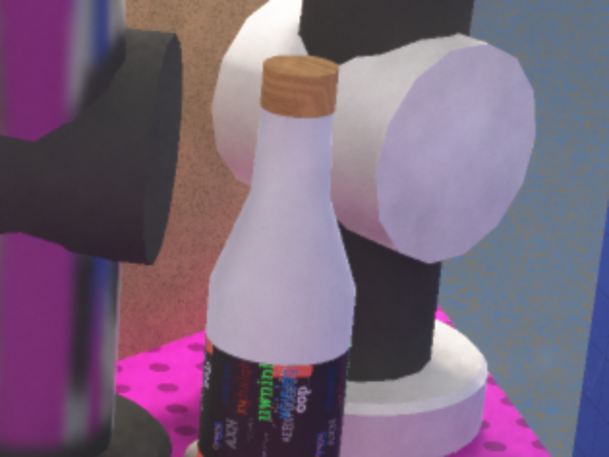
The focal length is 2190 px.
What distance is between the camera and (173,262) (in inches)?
45.69

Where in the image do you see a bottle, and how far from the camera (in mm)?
(275, 365), 878 mm

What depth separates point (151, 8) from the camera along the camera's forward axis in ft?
3.580

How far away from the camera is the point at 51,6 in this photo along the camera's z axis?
84.2 centimetres

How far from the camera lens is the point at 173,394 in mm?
1117

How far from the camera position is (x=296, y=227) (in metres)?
0.870

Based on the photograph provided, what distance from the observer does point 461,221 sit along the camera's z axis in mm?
1040
